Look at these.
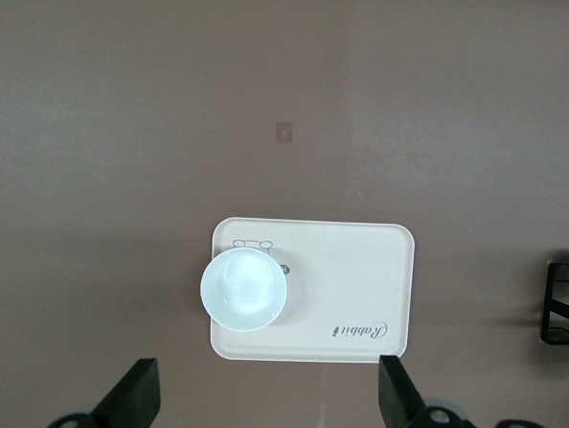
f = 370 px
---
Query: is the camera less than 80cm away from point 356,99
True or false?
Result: true
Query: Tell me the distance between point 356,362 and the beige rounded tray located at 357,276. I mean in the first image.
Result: approx. 13.8cm
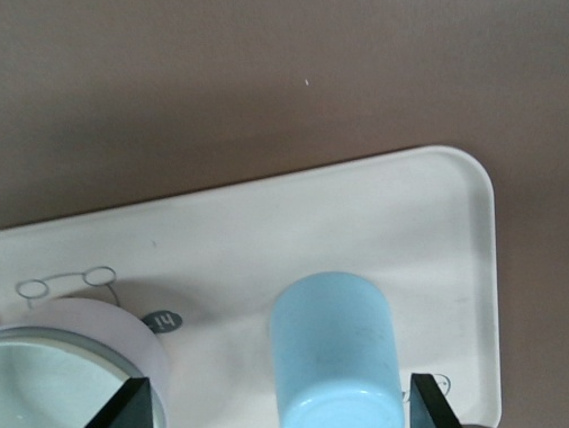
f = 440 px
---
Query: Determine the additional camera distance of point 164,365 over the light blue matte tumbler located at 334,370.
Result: approx. 5.7cm
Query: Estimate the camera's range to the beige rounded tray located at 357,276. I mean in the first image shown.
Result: approx. 57.0cm
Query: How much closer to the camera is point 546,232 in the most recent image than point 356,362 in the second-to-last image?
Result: 33.4cm
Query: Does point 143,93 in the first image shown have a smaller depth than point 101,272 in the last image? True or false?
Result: false
